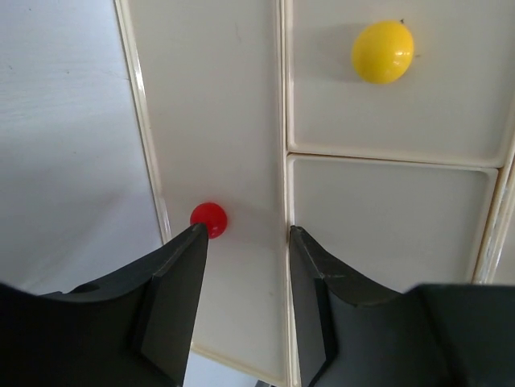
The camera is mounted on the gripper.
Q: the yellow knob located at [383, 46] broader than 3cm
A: no
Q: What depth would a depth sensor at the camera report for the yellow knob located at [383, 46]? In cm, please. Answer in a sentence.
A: The camera is 10.1cm from the yellow knob located at [383, 46].
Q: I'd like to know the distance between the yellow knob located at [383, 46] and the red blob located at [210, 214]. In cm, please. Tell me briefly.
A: 10.6cm or so.
